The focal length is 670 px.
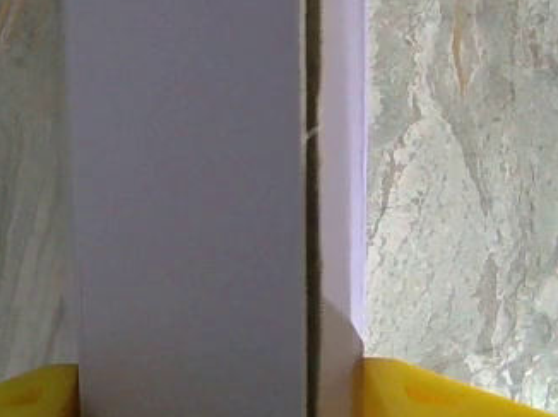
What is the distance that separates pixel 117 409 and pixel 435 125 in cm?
19.4

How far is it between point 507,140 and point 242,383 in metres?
0.205

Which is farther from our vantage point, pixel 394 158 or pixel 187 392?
pixel 394 158

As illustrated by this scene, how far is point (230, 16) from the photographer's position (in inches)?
2.77

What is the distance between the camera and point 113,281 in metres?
0.075

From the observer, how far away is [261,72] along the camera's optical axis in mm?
71

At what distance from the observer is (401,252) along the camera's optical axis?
0.250 metres

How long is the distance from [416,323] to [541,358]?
0.055m

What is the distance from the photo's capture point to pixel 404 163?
246 mm

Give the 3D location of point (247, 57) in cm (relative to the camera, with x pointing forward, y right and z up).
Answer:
(7.1, -0.3, 1.6)

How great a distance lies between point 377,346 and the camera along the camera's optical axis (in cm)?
25.1

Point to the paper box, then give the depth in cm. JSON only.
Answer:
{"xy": [185, 82], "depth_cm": 7.1}

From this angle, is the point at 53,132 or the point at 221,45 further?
the point at 53,132

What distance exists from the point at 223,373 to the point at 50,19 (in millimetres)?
165

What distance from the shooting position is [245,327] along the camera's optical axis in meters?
0.076

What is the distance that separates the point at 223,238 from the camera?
7.4 cm

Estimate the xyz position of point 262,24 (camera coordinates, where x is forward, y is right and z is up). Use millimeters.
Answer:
(71, -2, 20)

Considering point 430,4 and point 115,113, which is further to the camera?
point 430,4
